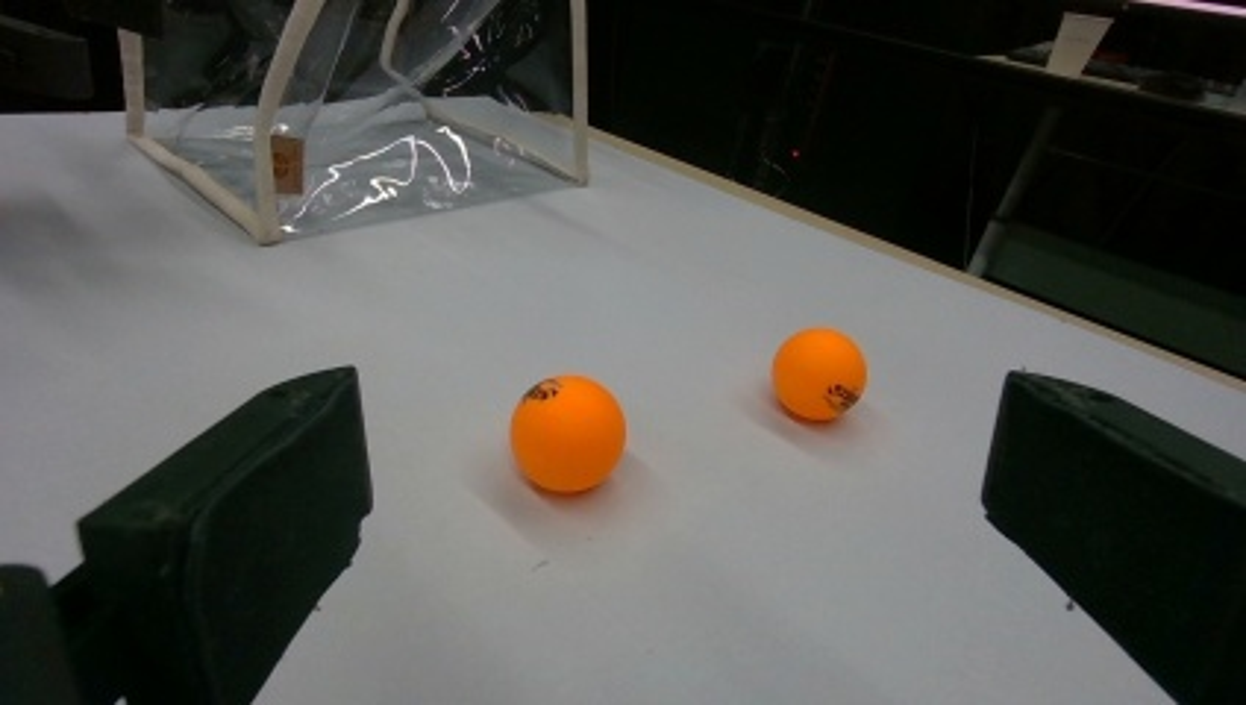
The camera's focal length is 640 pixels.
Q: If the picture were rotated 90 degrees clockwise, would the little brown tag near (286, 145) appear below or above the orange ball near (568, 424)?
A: above
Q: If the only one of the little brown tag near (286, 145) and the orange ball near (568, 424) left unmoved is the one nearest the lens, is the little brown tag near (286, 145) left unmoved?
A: no
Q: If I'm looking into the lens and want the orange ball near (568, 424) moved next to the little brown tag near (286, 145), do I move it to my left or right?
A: right
